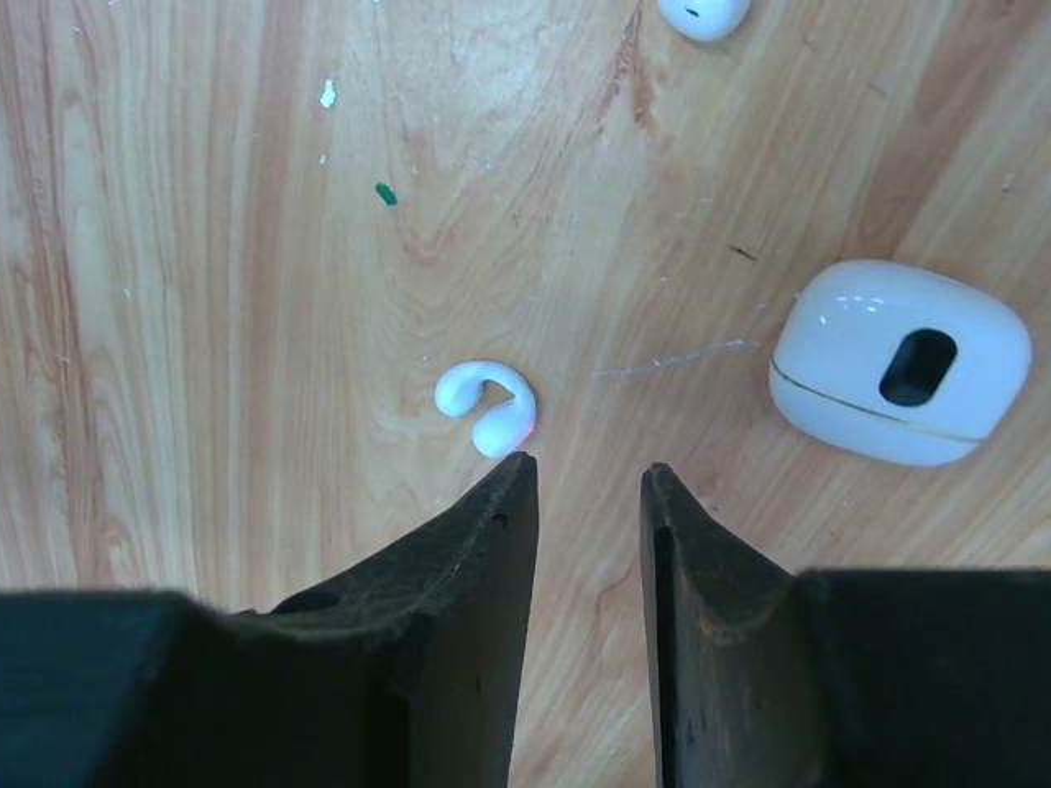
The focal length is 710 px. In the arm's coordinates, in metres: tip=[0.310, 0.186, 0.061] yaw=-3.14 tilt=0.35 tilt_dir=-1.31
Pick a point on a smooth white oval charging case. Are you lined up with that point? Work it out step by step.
Smooth white oval charging case: at (904, 348)
Where the gripper would land: (609, 366)
Error right in the picture ≈ 0.066 m
Error up in the picture ≈ 0.022 m
Picture right, in the arm's axes = (cos(yaw), sin(yaw)) = (cos(-3.14), sin(-3.14)) = (-1.000, -0.002)
Picture up, in the arm's axes = (-sin(yaw), cos(yaw)) = (0.002, -1.000)
Move = error right · picture right + error up · picture up = 0.066 · (-1.000, -0.002) + 0.022 · (0.002, -1.000) = (-0.066, -0.022) m
Goal = tip + move = (0.310, 0.186) + (-0.066, -0.022) = (0.244, 0.164) m
Distance to move = √((-0.066)² + (-0.022)²) = 0.070 m
Lined up (within 0.02 m)? 0.070 ≥ 0.02, so no
